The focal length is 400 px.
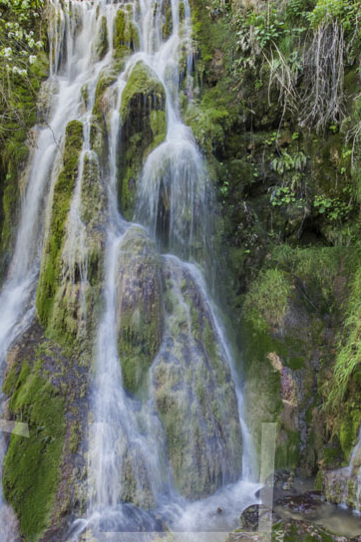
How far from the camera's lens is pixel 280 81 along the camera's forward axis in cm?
644

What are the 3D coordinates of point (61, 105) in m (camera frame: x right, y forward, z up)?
(-2.20, 7.37, 3.04)

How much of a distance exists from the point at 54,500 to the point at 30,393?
123cm

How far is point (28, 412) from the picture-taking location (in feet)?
15.2

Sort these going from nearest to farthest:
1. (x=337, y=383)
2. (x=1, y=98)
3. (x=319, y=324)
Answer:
(x=337, y=383)
(x=319, y=324)
(x=1, y=98)

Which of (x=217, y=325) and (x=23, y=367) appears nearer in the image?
(x=23, y=367)

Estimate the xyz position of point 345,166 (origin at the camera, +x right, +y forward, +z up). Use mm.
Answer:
(2353, 5968, 1487)

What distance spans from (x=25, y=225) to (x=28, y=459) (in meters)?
3.64

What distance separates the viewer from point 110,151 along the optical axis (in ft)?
21.2

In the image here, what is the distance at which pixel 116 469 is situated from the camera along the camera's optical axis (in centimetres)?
438

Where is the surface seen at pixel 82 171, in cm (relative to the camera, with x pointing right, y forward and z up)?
(-148, 599, 148)

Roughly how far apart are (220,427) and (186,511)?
1.10 m

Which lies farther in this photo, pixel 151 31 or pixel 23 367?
pixel 151 31

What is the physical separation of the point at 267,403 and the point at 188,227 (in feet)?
9.21

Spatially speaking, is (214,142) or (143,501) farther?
(214,142)

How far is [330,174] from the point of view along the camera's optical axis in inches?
245

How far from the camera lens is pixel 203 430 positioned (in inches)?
197

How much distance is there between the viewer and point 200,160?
6.59 metres

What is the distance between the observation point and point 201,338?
5.63 meters

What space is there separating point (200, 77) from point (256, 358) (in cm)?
518

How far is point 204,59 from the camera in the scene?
759 centimetres

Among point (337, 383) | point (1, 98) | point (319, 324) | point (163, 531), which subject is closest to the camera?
point (163, 531)

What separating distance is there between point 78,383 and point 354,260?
4.08 m
